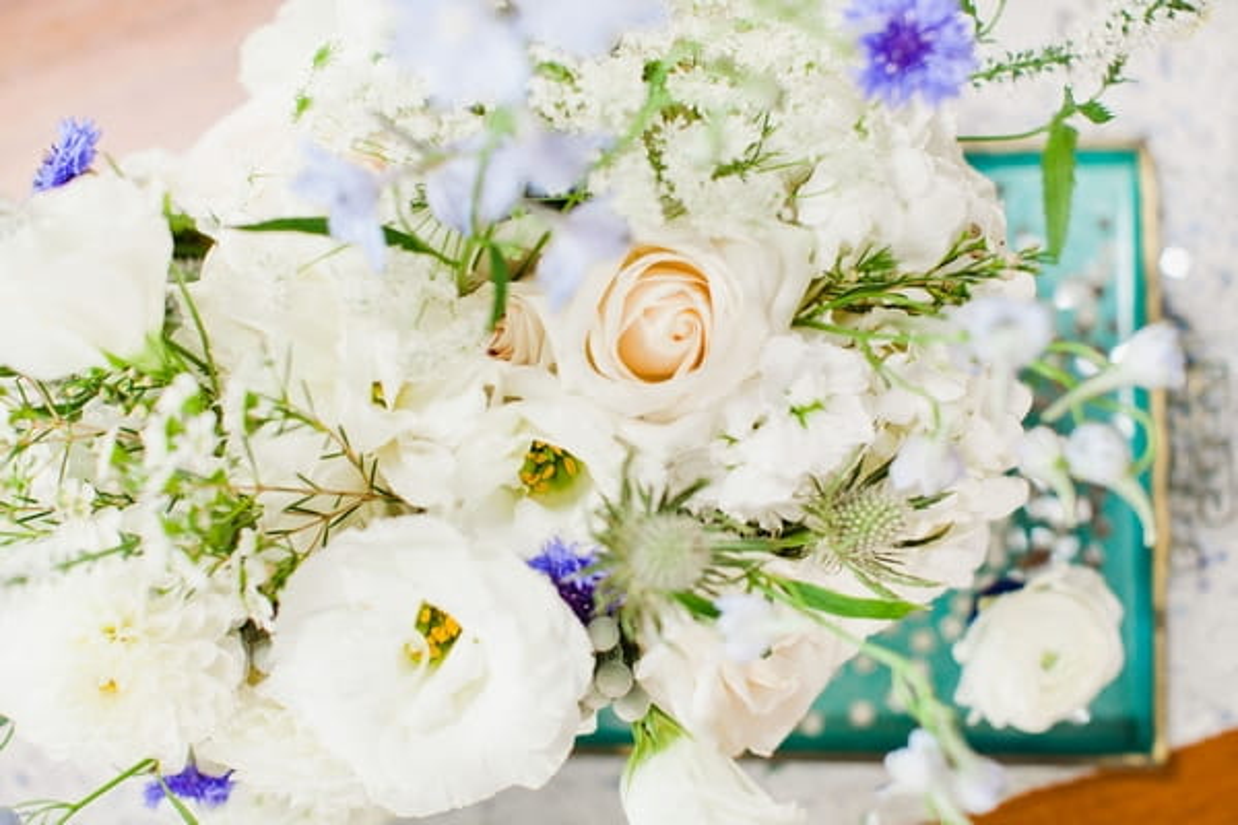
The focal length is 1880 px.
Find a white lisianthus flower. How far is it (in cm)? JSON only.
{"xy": [430, 665], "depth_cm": 43.9}
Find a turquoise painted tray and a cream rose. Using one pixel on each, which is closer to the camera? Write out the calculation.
Turquoise painted tray: at (1106, 541), depth: about 67.2 cm
Cream rose: at (677, 320), depth: about 41.6 cm
Compare the depths: 41.6 < 67.2
Closer: cream rose
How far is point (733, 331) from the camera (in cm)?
41.3
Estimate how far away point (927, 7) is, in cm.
38.4
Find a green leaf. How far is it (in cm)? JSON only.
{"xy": [844, 603], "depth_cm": 41.5}
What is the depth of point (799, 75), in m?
0.409
